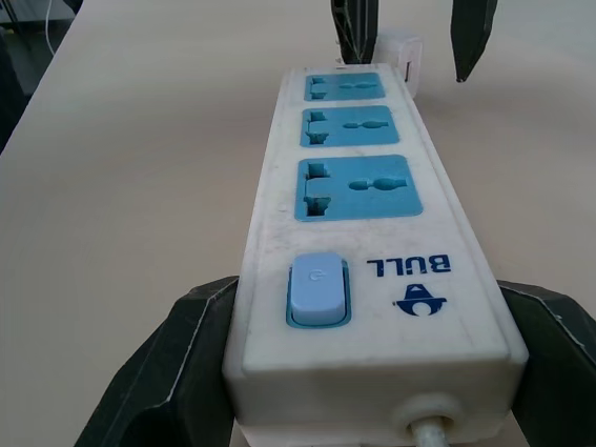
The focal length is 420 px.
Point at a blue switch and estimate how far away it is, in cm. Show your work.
Location: (316, 300)
Endpoints: (289, 289), (346, 289)
Span in the image = 346 − 289 = 57 px
Actual span ≈ 1.1 cm
Distance from the camera = focal length × actual span / span in the image = 420 × 1.1 / 57 = 8.1 cm
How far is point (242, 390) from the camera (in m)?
0.072
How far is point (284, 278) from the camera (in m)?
0.085
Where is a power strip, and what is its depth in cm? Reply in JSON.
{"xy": [372, 326], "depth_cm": 7.4}
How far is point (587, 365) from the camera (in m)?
0.061
